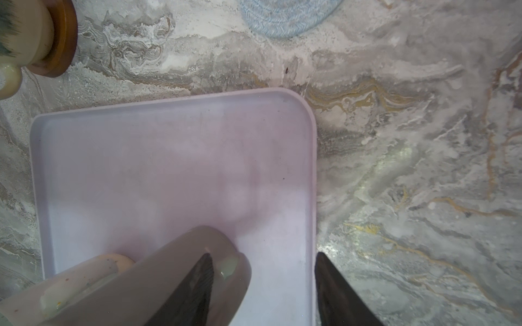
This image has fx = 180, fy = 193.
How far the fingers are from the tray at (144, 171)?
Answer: approx 18.2 centimetres
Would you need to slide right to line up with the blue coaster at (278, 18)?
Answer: Yes
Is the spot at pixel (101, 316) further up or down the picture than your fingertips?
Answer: In the picture, the spot at pixel (101, 316) appears further down.
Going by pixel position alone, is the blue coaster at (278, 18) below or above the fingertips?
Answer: In the 2D image, the blue coaster at (278, 18) is above the fingertips.
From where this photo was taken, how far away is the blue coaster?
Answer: 15.2 centimetres from the camera.
